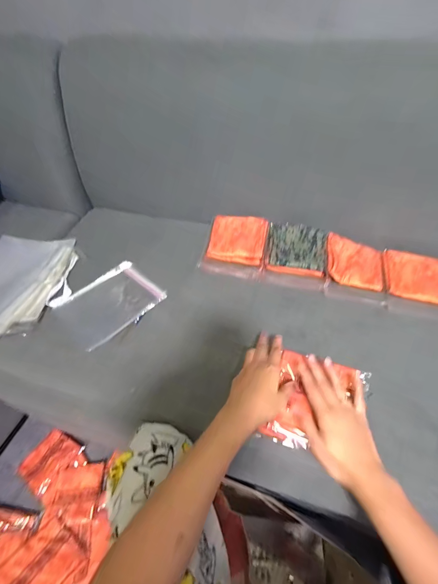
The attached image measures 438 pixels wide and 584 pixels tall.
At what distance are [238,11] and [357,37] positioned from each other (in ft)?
0.887

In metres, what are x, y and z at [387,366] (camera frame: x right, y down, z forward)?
(0.272, 0.121, 0.441)

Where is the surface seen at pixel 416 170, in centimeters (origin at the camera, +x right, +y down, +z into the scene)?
(44.1, -27.1, 60.8)

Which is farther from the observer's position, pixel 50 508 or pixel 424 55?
pixel 50 508

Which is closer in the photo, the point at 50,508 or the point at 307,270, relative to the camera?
the point at 307,270

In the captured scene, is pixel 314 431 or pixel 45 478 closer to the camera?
pixel 314 431

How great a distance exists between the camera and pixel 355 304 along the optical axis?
0.528m

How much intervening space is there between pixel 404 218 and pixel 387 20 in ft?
1.348

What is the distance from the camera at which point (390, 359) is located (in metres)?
0.448

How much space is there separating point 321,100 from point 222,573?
3.005 feet

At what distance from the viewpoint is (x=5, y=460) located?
28.48 inches

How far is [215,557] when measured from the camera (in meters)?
0.348

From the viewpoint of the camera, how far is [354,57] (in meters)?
0.618

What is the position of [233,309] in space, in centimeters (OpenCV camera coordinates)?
(2.8, 3.5, 52.9)

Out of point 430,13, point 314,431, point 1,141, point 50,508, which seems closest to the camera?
point 314,431

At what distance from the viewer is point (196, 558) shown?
307 mm

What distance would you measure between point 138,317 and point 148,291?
0.187ft

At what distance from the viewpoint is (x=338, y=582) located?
0.523 metres

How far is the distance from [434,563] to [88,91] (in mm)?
956

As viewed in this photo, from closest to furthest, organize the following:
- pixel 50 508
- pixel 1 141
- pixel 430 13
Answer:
pixel 430 13 < pixel 50 508 < pixel 1 141

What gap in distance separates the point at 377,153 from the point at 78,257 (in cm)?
75.2

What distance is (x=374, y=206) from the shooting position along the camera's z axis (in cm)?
66.7

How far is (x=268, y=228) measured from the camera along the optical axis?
0.633m
